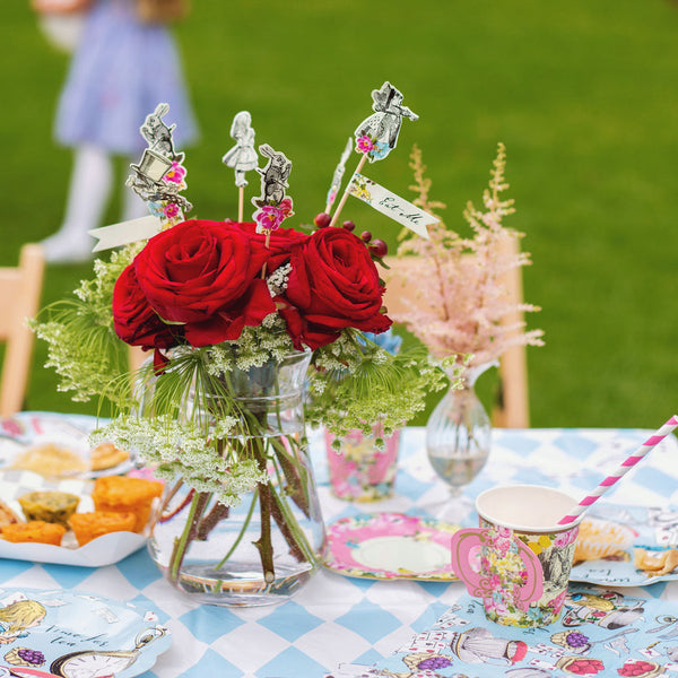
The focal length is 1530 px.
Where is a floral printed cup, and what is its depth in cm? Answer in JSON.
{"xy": [518, 554], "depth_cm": 115.7}
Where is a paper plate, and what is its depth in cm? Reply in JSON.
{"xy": [390, 547], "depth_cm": 131.7}
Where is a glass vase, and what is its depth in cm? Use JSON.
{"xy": [263, 514], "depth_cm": 120.4}
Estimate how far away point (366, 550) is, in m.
1.311
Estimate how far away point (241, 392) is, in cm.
118.0
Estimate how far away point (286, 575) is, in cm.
122.2
